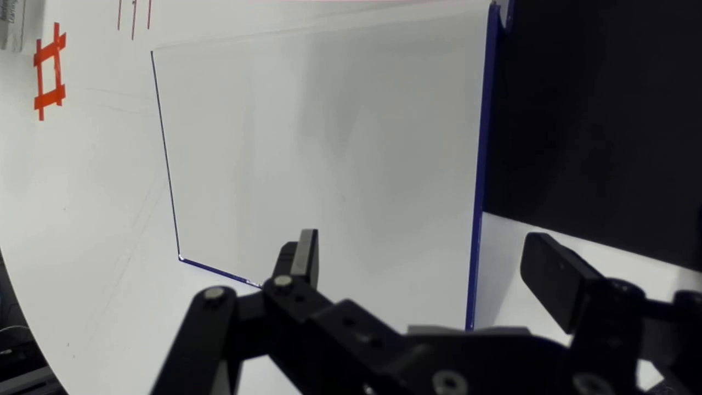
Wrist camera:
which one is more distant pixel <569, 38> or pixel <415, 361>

pixel <569, 38>

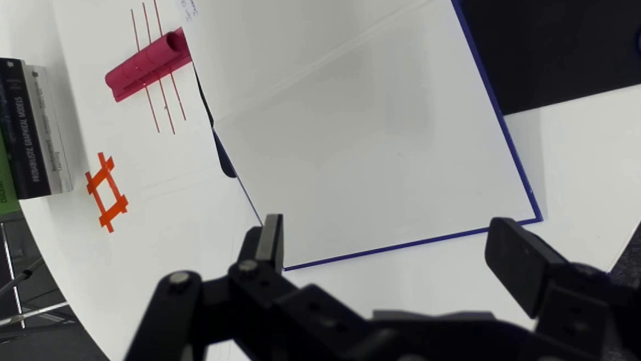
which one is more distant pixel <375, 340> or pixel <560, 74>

pixel <560, 74>

